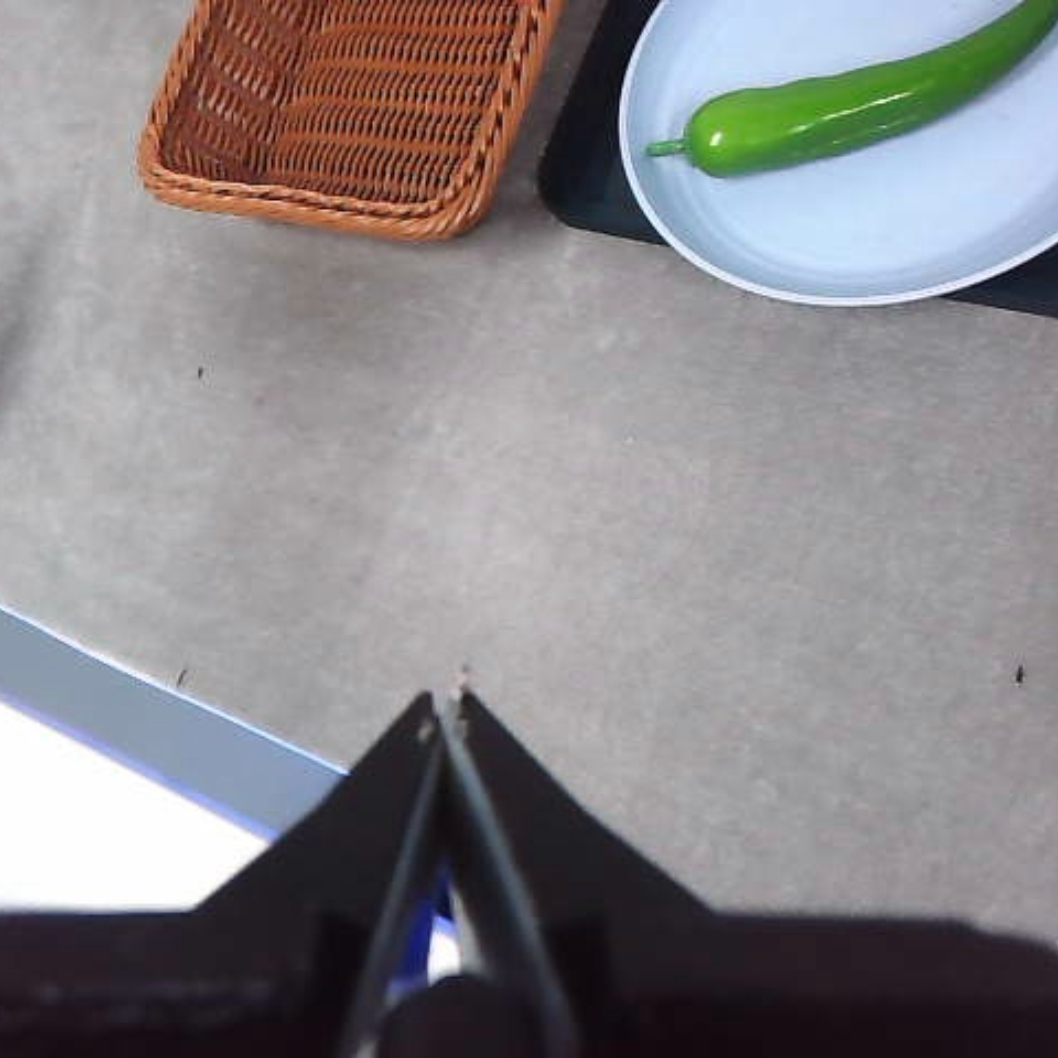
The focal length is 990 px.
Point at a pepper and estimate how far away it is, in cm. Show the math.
Location: (748, 131)
Edges: (855, 69), (877, 140)
Size in the image = √((877 − 855)² + (140 − 69)²) = 74 px
Real size ≈ 2.8 cm
Distance = focal length × real size ÷ size in the image = 990 × 2.8 ÷ 74 = 37.5 cm
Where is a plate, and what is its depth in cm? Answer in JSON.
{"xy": [920, 214], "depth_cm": 38.5}
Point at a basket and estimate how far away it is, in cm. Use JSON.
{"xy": [351, 115], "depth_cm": 50.9}
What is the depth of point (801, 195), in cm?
40.5
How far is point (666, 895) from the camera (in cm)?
8.1
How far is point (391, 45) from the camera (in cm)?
50.8
